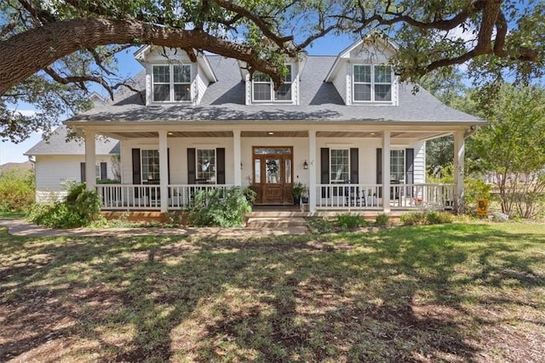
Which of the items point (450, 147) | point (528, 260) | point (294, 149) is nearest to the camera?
point (528, 260)

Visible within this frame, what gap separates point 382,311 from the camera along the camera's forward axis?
349 centimetres

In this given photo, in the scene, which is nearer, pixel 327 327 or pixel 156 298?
pixel 327 327

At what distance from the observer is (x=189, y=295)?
13.0ft

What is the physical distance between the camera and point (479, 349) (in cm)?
273

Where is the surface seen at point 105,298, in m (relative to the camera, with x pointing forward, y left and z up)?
(3.89, 2.21, -1.55)

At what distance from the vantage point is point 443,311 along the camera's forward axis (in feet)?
11.4

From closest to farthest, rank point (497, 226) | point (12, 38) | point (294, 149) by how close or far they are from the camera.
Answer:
1. point (12, 38)
2. point (497, 226)
3. point (294, 149)

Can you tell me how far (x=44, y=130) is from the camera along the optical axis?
13047 mm

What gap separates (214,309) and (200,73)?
1027 cm

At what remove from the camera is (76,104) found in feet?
41.8

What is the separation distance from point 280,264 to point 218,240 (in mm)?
2448

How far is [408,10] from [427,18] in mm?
1083

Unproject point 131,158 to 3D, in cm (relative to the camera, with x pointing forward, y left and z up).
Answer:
(1297, 621, 101)

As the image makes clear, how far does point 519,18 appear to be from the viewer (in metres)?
6.05

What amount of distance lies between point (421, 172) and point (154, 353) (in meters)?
13.9

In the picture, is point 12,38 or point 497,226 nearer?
point 12,38

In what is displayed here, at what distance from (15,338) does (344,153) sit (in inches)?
472

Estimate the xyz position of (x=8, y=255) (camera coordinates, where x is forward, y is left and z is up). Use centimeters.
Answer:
(599, 538, -151)

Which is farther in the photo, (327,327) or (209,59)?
(209,59)

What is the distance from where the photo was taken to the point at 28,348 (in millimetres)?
2812

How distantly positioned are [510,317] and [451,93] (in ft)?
94.2

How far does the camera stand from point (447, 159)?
2447 centimetres
